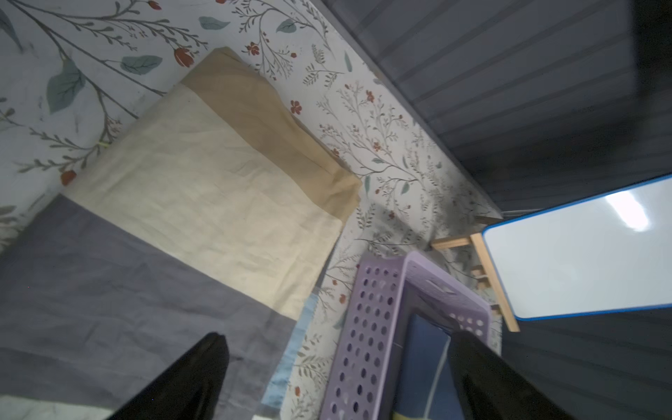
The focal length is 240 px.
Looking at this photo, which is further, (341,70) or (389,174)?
(389,174)

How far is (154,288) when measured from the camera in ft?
0.618

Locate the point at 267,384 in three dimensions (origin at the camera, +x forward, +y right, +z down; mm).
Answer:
(236, -67, 165)

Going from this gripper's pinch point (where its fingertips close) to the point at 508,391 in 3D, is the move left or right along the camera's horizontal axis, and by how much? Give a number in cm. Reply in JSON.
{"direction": "right", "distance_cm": 4.8}

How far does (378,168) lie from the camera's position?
37.3 cm

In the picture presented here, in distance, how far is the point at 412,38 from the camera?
36.2 cm

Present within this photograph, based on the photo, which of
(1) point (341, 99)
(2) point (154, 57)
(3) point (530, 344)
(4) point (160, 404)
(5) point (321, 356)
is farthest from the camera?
(3) point (530, 344)

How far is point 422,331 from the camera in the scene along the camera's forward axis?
30.2 cm

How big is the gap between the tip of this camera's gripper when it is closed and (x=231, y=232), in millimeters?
168

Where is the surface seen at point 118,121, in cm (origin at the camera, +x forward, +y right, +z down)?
(18.5, -17.1, -6.4)

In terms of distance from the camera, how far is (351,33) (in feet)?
1.224

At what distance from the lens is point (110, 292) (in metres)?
0.172

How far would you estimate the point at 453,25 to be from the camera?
0.332 meters

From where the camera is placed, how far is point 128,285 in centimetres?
17.9

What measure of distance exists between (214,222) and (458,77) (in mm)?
433

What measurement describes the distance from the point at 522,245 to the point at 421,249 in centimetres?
15.8

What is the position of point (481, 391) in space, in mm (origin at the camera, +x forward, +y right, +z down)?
(77, 48, 56)

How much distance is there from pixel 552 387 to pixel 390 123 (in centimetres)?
68.2

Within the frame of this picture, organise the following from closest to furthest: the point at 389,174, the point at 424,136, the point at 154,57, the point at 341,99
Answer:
1. the point at 154,57
2. the point at 341,99
3. the point at 389,174
4. the point at 424,136

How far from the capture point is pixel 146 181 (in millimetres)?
192

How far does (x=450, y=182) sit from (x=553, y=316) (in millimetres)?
288

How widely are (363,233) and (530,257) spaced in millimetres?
290

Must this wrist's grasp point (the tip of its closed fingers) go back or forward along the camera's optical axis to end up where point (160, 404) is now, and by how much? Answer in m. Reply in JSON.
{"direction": "back", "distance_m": 0.034}

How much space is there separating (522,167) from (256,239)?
0.607 meters

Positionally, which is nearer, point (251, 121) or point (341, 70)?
point (251, 121)

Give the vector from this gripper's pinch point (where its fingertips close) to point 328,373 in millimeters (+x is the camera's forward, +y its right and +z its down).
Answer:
(189, -8, 136)
